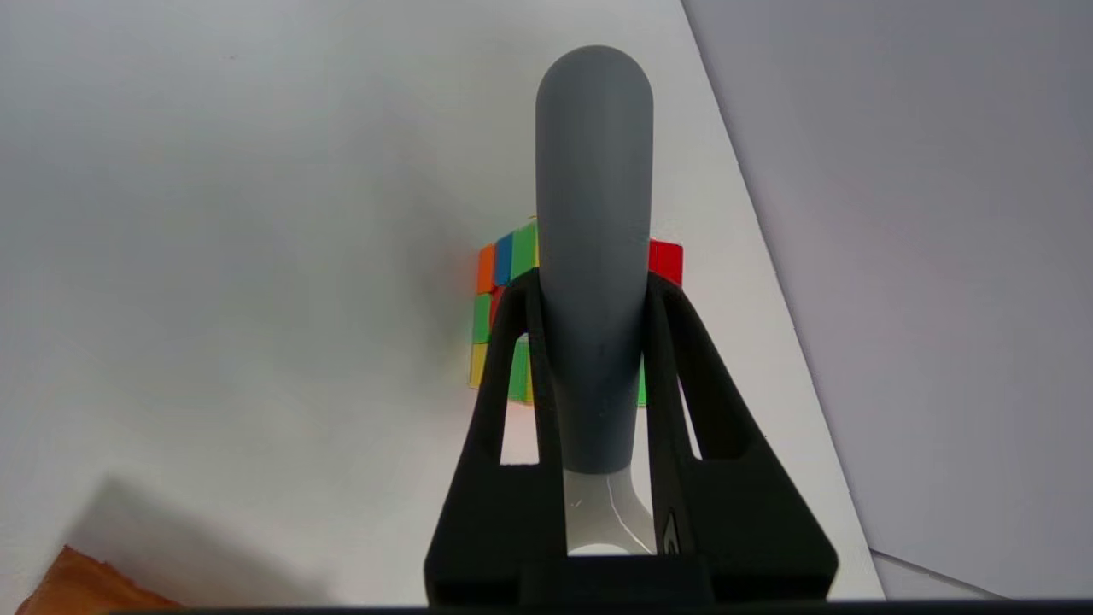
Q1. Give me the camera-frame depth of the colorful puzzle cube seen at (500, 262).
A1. 8 inches.

